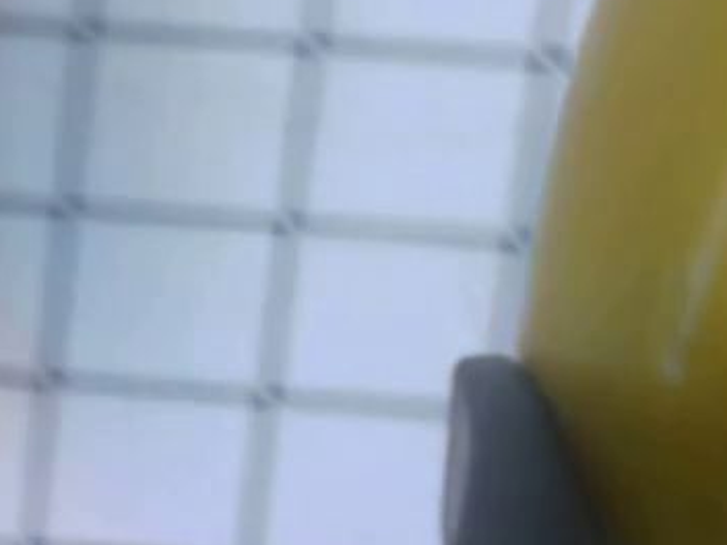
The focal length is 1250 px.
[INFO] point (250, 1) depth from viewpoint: 26 cm
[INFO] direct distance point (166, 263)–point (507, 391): 17 cm
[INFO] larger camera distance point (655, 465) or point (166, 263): point (166, 263)
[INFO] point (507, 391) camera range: 10 cm
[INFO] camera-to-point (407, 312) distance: 27 cm
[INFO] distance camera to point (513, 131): 27 cm
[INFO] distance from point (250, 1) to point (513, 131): 6 cm
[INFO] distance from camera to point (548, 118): 27 cm
